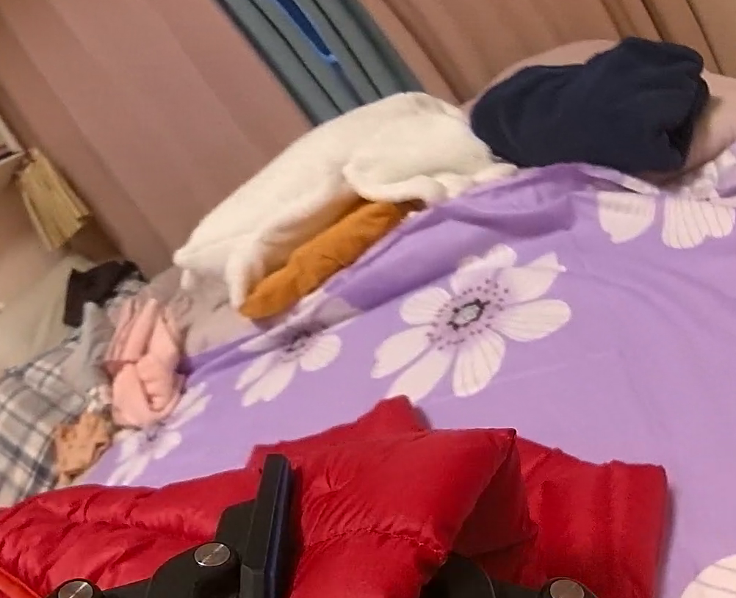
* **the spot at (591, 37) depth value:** 97cm
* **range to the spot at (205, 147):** 138cm
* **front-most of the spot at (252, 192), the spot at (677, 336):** the spot at (677, 336)
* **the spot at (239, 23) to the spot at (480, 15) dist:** 69cm
